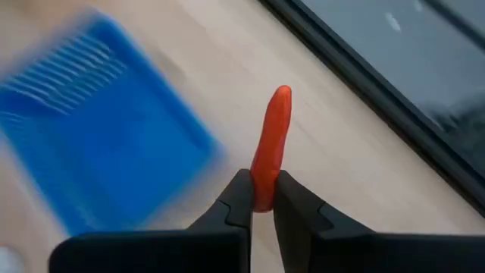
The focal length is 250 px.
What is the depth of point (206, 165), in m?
0.221
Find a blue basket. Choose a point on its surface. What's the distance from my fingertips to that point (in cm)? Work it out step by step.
Where the fingertips would meet: at (267, 179), depth ≈ 10.9 cm
Blue basket: at (98, 144), depth ≈ 22.8 cm
Forward = object depth - fingertip depth = 22.8 - 10.9 = 11.9 cm
Right of the fingertips ≈ -14.6 cm
Down from the fingertips ≈ -1.2 cm
Straight-line distance = √(forward² + right² + down²) = √(11.9² + (-14.6)² + (-1.2)²) = 18.9 cm
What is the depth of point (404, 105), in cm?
21.2
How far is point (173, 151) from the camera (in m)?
0.224
